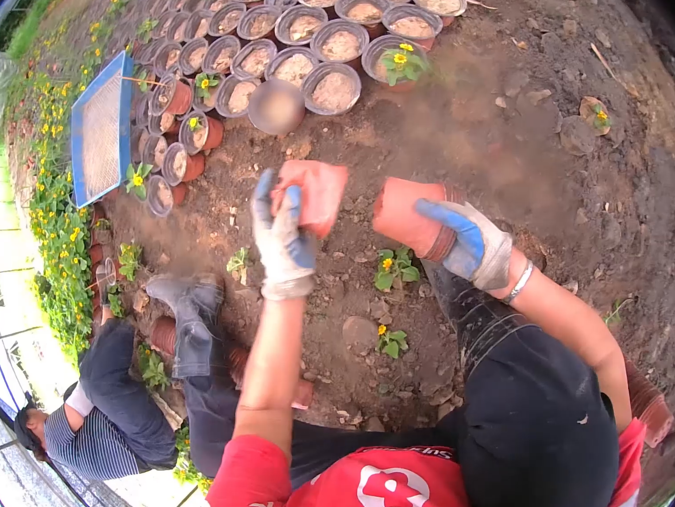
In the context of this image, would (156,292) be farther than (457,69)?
Yes

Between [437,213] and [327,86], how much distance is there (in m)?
0.316

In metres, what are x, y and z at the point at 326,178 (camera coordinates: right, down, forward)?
(-0.012, -0.089, 0.313)

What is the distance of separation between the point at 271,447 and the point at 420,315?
1.179 ft

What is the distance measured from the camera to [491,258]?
10.23 inches

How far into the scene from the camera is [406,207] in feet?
0.983

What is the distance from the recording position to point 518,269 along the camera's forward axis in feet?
0.818

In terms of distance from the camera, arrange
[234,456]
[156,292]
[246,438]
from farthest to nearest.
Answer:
[156,292] > [246,438] > [234,456]

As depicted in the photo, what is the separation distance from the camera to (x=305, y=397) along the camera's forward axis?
1.887 ft

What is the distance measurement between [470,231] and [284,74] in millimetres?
418

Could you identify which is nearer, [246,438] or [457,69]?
[246,438]

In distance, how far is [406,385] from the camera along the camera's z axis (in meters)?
0.536

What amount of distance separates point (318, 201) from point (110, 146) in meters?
0.743

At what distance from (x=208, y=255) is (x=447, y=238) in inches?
21.87

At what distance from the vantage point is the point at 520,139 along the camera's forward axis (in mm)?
376

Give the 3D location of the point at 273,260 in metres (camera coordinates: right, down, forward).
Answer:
(-0.076, 0.008, 0.318)

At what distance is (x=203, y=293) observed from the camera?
0.572m

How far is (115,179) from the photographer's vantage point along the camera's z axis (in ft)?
1.909

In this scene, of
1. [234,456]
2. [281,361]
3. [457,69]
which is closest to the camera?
[234,456]

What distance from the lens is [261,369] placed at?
0.319 metres

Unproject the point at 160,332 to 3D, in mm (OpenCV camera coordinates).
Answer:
(-498, 218, 621)

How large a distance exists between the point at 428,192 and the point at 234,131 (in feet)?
1.493
